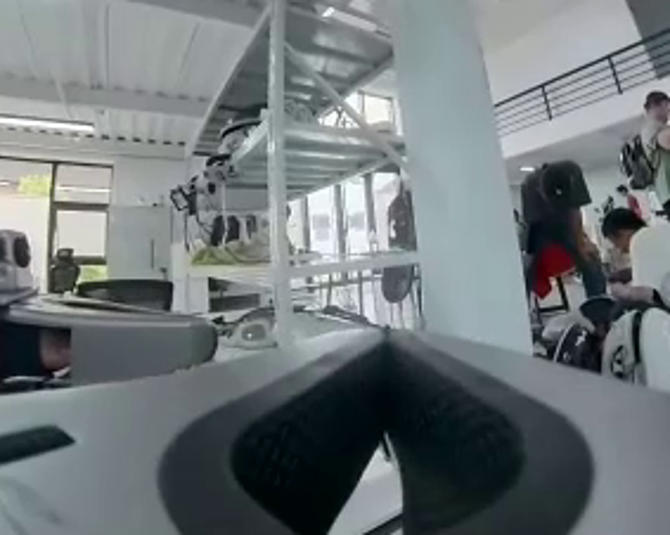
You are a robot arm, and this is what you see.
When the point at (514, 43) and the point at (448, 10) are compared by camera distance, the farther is the point at (514, 43).
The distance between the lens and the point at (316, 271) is ninety-seven centimetres.
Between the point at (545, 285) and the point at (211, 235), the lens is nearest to the point at (545, 285).
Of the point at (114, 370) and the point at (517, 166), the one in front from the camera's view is the point at (114, 370).
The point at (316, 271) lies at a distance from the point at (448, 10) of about ninety-two centimetres.
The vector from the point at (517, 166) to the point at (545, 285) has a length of four hundred thirty-eight centimetres.
